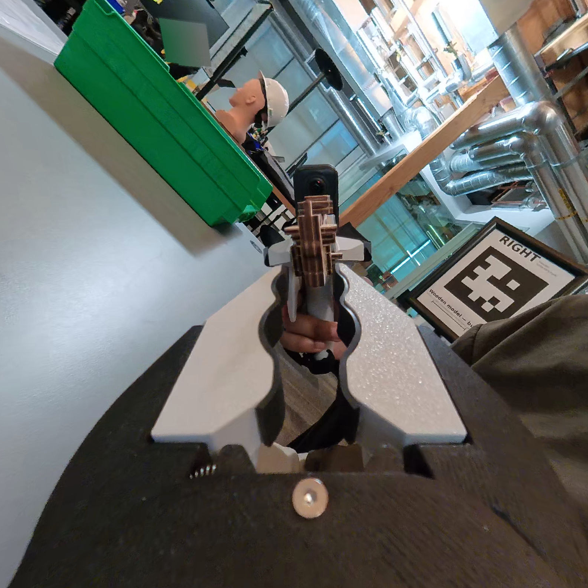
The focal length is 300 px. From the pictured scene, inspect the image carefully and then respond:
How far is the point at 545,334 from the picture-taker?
27.7 centimetres

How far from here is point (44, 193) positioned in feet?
0.682

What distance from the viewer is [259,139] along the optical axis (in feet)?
8.240

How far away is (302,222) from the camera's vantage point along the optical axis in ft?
0.422

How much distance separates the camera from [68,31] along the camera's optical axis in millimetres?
2463

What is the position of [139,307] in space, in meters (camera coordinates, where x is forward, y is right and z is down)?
(0.201, -0.097, 0.009)

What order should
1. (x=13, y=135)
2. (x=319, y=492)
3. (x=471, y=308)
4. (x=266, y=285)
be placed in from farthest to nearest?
1. (x=471, y=308)
2. (x=13, y=135)
3. (x=266, y=285)
4. (x=319, y=492)

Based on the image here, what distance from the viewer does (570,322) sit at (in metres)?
0.271

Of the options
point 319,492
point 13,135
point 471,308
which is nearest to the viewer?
point 319,492

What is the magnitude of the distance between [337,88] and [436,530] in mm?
3640

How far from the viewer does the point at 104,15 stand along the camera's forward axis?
1.220ft

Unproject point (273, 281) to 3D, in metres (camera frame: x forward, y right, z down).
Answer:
(0.117, -0.007, -0.005)

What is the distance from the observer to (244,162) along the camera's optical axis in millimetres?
411

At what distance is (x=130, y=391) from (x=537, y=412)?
11.69 inches

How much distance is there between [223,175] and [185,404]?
15.83 inches

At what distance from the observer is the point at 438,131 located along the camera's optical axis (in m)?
2.652

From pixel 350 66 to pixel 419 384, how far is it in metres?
5.828

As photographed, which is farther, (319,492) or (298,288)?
(298,288)

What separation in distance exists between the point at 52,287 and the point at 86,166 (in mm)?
173

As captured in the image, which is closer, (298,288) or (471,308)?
(298,288)

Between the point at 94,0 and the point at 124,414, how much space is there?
510mm

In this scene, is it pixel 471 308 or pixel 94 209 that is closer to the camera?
pixel 94 209

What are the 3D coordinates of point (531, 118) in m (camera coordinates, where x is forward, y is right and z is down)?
(2.004, 1.693, -1.244)
